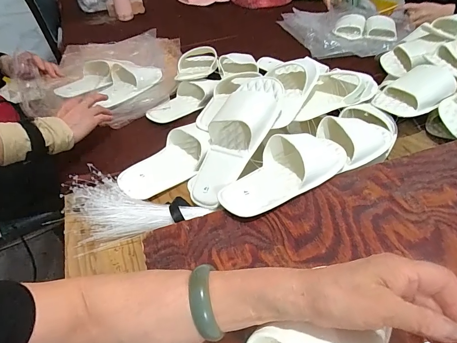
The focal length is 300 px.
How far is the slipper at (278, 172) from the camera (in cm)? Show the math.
Edges: (219, 203), (337, 143)
Real size parallel to the image plane ~ 20.4 cm
Size in pixels = sqrt((337 - 219)**2 + (203 - 143)**2) = 132 px
Depth = focal length * real size / size in pixels = 300 * 20.4 / 132 = 46.4 cm
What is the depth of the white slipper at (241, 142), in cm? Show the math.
Edges: (273, 77), (193, 201)
Real size parallel to the image plane ~ 23.9 cm
Size in pixels = sqrt((273 - 193)**2 + (201 - 77)**2) = 148 px
Depth = focal length * real size / size in pixels = 300 * 23.9 / 148 = 48.4 cm
